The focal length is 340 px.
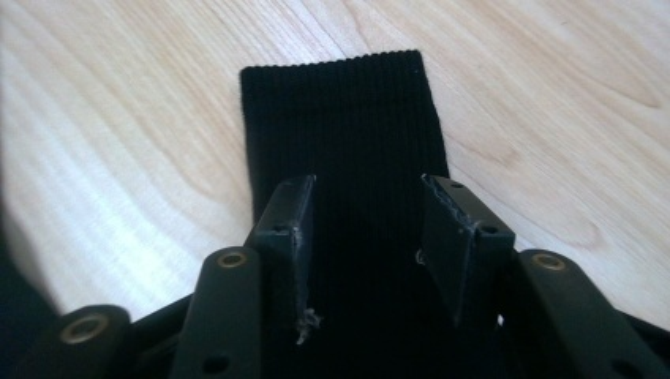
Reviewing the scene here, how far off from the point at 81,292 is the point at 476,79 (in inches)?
6.64

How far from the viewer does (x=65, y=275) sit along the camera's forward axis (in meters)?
0.118

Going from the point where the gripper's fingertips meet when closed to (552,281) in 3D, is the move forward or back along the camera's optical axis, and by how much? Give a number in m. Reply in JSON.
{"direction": "back", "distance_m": 0.049}

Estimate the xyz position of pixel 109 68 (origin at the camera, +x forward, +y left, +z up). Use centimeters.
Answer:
(13.8, 9.1, 4.9)

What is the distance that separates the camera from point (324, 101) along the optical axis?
120 millimetres

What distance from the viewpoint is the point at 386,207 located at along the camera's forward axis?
10.8 cm

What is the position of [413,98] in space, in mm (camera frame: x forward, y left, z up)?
(129, -30, 34)

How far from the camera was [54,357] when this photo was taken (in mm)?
49

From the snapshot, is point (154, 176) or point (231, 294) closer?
point (231, 294)

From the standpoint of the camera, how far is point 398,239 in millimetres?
105

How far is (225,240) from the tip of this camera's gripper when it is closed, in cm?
5.0

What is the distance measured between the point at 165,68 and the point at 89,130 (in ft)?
0.123

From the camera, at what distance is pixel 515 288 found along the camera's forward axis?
0.224 feet

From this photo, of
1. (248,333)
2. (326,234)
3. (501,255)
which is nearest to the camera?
(248,333)

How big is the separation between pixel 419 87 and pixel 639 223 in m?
0.098

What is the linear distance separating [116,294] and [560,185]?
16.7 cm

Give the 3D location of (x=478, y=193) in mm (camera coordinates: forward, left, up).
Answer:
(130, -54, -2)

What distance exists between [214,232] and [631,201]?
0.158 m

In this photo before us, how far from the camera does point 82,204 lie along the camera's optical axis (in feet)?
0.408

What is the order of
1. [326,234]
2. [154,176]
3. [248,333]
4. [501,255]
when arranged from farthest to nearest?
[154,176] → [326,234] → [501,255] → [248,333]

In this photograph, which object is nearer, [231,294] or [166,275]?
[231,294]

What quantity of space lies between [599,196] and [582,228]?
0.050 ft

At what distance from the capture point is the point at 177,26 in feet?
0.469

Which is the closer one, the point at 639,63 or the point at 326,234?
the point at 326,234

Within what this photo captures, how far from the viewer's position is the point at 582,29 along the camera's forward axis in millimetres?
150

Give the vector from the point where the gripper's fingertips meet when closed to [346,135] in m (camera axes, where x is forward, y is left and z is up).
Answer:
(0.004, 0.005, 0.025)

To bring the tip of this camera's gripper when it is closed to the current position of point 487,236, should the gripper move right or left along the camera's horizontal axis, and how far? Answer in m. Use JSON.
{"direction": "right", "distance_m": 0.023}
